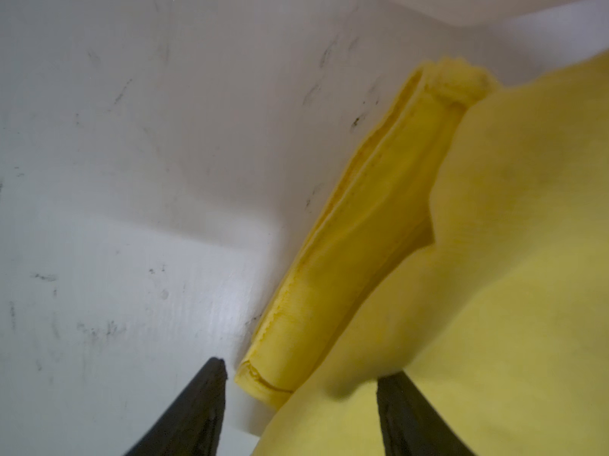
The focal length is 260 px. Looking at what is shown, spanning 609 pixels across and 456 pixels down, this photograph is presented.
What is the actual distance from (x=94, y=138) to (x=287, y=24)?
0.104 metres

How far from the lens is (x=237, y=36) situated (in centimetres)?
11.3

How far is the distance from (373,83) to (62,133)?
0.150 meters

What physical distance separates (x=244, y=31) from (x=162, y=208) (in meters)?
0.087

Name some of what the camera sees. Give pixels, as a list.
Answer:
- trousers (353, 244)

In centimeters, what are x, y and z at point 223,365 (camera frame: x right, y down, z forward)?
(-2.9, 4.6, 9.2)

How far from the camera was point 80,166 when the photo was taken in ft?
0.411

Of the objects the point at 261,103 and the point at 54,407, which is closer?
the point at 261,103

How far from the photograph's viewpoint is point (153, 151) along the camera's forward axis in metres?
0.124

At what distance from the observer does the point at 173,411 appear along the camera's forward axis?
67 millimetres

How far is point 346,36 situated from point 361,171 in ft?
0.182

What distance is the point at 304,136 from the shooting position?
0.122m

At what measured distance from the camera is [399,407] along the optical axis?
7.4cm

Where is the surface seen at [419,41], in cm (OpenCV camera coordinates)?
(5.1, -7.7, 11.3)

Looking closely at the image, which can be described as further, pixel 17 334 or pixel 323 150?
pixel 17 334

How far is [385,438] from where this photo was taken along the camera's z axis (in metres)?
0.086

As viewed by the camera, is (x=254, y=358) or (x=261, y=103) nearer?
(x=261, y=103)

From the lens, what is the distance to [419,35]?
11.2 centimetres
